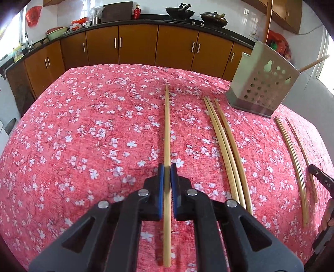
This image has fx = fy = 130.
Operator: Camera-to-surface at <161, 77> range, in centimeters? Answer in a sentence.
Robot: It's 25.4 cm away.
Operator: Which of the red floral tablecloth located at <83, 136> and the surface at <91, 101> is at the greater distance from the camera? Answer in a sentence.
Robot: The surface at <91, 101> is further away.
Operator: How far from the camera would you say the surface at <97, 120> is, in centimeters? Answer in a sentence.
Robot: I'd estimate 15.8 cm.
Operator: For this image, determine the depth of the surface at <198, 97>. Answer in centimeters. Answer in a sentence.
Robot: The camera is 22.1 cm from the surface at <198, 97>.
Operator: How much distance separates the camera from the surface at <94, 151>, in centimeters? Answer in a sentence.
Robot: That's 13.0 cm.
